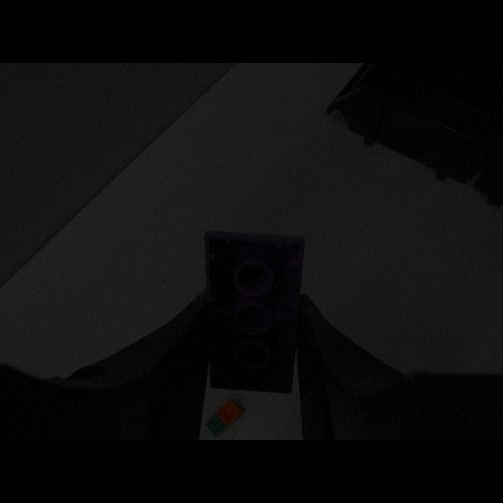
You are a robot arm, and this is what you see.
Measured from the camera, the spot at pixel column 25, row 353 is 40 cm away.
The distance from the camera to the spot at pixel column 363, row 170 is 43 cm.
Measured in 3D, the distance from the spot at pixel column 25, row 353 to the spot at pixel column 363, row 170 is 41 cm.
